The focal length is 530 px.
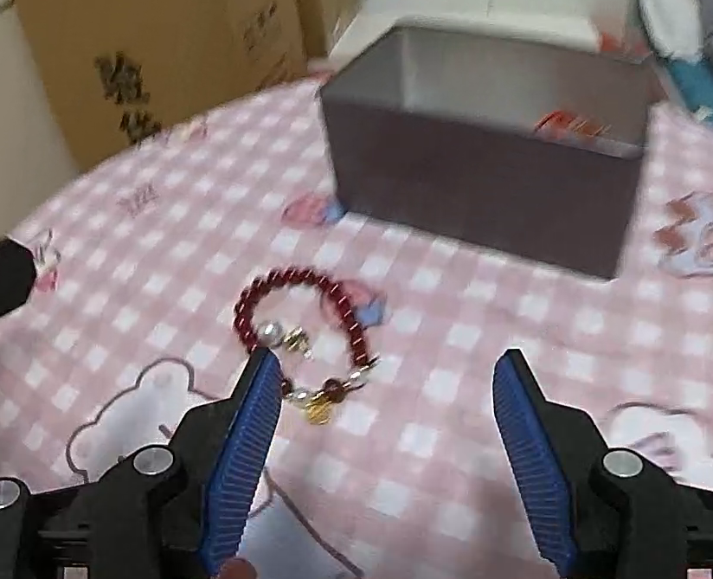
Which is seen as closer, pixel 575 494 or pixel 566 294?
pixel 575 494

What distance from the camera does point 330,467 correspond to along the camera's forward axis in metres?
0.180

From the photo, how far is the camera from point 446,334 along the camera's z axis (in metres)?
0.212

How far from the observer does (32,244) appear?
285 mm

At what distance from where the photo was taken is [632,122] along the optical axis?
24.3cm

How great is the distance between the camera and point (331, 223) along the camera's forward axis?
26.6cm

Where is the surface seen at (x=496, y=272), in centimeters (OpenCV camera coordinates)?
(6.1, -0.7, 23.1)

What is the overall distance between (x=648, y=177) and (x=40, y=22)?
0.990 meters

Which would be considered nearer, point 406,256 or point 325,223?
point 406,256

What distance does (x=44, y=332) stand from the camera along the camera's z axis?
236 mm

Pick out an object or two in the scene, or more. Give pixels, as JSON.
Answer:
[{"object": "red bead bracelet", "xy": [300, 326]}]

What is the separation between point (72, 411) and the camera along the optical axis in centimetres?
20.4

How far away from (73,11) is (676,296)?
0.948 meters

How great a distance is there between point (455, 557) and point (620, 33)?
1.467 metres

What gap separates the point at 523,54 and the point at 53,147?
1.027m

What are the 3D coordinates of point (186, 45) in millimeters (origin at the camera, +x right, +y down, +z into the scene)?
(-276, -379, 757)

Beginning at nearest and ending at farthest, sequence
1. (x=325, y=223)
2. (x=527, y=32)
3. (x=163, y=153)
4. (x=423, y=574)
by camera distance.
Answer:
(x=423, y=574) → (x=325, y=223) → (x=163, y=153) → (x=527, y=32)

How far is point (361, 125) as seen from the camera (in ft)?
0.731
